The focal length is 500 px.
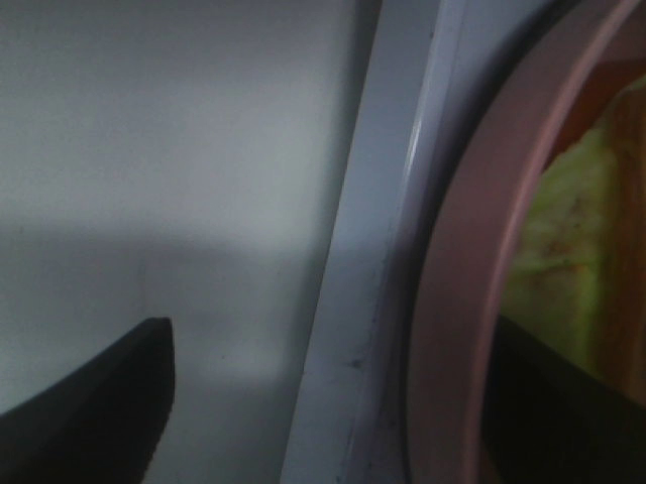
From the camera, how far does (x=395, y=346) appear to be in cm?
13.1

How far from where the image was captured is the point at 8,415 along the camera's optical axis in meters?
0.08

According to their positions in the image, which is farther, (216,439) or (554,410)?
(216,439)

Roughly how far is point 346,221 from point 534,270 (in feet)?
0.17

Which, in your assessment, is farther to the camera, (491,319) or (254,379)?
(254,379)

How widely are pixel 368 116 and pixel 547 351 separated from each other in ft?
0.25

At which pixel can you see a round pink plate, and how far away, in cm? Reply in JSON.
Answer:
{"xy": [459, 304], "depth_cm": 9.3}

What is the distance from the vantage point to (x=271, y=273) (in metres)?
0.17

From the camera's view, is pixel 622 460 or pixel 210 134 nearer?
pixel 622 460

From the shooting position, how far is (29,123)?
0.13 metres

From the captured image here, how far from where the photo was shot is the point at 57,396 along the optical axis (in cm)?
8.2

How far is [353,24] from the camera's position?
16.8 centimetres

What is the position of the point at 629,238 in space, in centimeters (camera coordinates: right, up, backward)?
(6.7, -0.4, -11.1)

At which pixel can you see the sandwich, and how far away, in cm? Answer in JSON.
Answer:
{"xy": [585, 243], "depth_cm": 11.5}

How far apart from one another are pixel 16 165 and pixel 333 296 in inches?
3.51

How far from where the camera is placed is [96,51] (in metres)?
0.14

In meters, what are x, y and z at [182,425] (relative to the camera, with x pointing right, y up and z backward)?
(-0.044, -0.063, -0.159)

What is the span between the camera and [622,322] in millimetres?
111

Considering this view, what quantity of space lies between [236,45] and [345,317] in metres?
0.09
